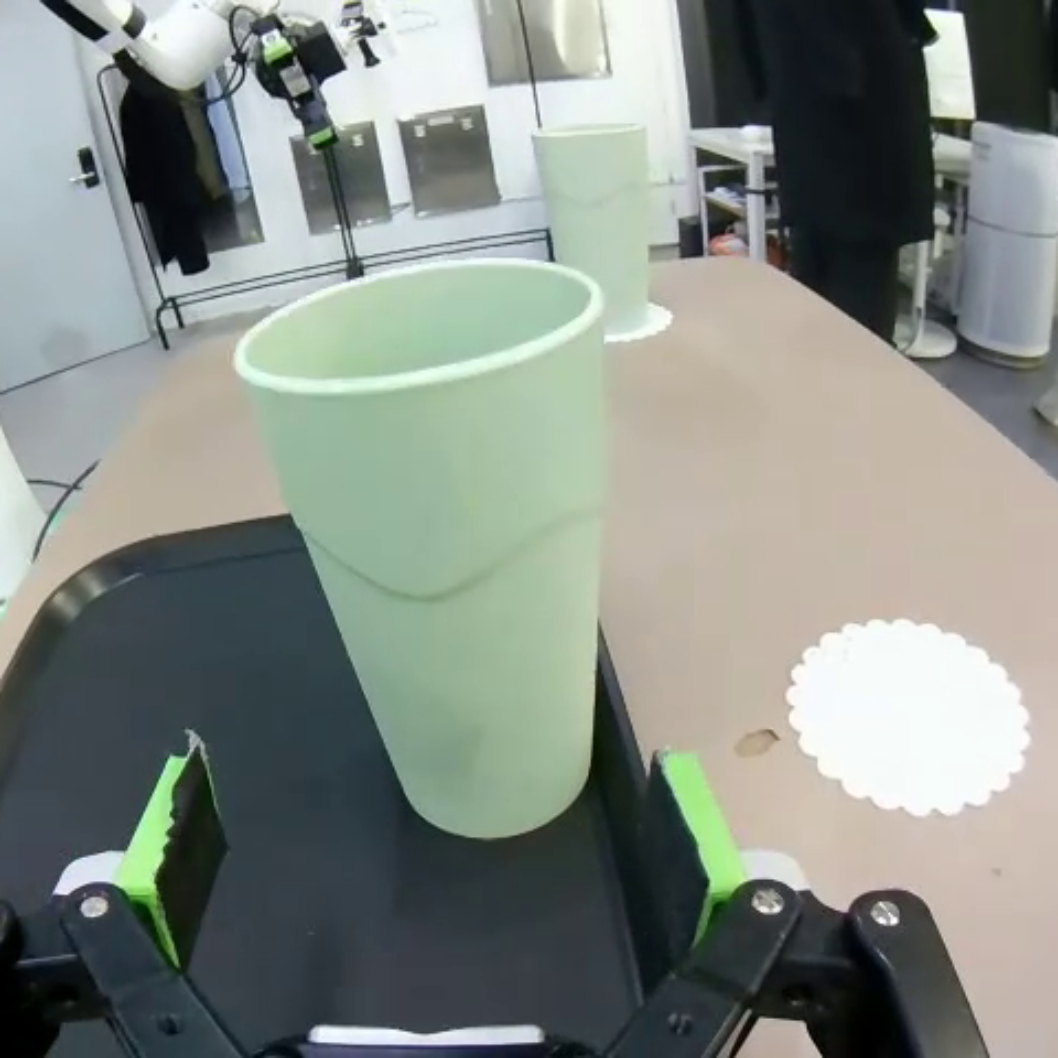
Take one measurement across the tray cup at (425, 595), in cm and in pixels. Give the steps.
Physical span ≈ 16.5 cm
Opposite edges: (417, 267), (431, 820)
Apparent span = √((431 - 417)² + (820 - 267)²) = 553 px
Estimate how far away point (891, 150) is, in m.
1.511
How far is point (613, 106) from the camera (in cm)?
345.5
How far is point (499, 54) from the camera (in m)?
3.283
